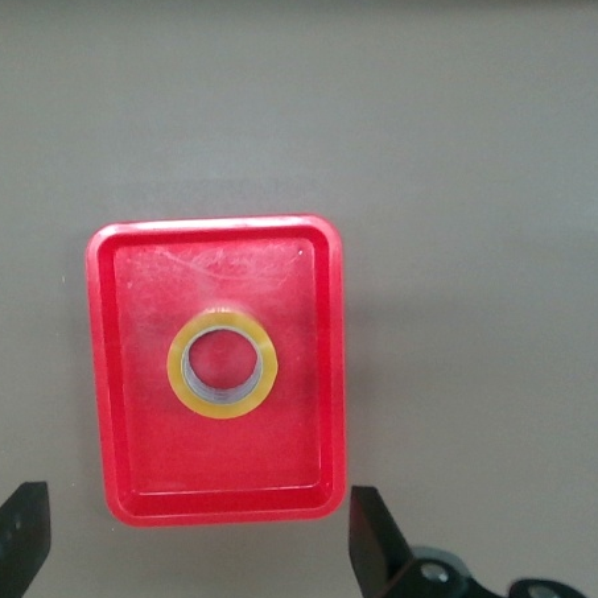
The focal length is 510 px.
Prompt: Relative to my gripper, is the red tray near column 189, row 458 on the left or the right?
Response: Left.

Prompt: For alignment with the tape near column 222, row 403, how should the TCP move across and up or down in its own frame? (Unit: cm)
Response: 0.2 cm to the left, 7.4 cm down.

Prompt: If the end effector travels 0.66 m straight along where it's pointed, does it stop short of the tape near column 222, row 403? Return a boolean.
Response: False

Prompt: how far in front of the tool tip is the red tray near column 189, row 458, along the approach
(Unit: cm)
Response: 40.3 cm.

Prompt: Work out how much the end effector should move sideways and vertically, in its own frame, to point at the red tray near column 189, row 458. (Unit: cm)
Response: 4.1 cm to the left, 15.5 cm down.

